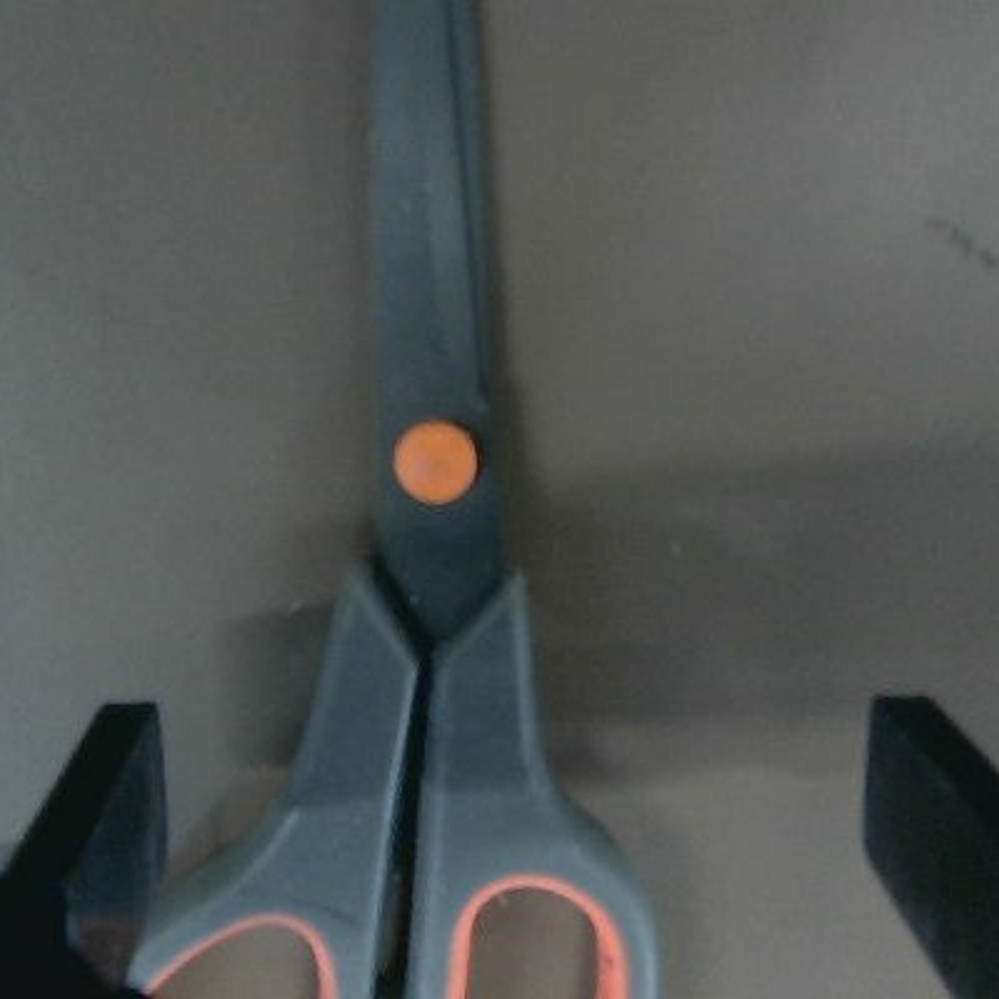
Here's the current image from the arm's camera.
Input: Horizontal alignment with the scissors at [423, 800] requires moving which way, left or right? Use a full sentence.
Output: Horizontally, the scissors at [423, 800] is offset from the gripper to the left.
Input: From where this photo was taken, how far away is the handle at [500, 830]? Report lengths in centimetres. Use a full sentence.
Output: The estimated depth of the handle at [500, 830] from the camera is 14 centimetres.
